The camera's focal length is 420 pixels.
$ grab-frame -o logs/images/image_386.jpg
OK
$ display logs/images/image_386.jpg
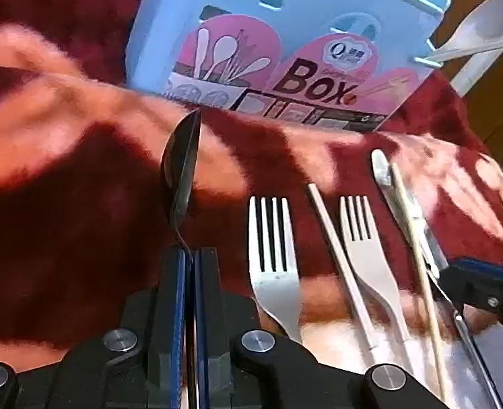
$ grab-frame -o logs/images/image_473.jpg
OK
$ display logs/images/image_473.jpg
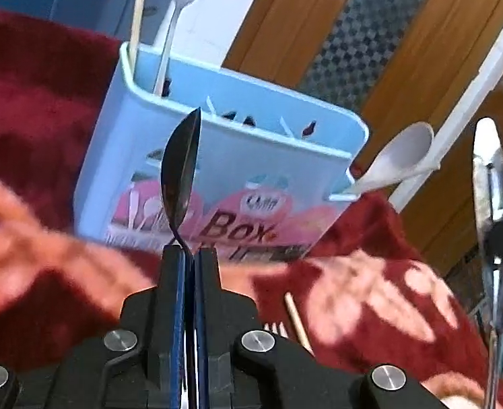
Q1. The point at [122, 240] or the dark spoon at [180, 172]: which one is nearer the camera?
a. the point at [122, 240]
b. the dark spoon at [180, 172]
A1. b

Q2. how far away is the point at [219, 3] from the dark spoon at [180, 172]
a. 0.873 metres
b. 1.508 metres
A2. b

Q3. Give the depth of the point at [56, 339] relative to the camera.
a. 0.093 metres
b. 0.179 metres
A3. b

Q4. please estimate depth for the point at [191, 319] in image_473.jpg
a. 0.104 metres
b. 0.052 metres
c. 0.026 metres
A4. a

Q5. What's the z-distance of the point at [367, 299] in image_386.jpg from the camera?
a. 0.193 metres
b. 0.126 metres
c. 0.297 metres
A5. a

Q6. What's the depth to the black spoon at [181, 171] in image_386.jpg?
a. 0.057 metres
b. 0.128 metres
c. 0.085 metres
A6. b

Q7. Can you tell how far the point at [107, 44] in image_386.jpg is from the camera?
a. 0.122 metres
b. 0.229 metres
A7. b

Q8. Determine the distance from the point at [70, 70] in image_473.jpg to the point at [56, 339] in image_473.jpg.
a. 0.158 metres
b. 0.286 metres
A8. b

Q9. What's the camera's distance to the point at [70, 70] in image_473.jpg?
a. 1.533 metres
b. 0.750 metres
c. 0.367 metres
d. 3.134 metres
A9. c

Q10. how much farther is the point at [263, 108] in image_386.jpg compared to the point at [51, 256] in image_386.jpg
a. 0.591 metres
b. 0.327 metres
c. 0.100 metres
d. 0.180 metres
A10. c

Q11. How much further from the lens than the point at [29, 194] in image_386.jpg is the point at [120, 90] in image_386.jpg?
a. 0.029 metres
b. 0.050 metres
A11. b

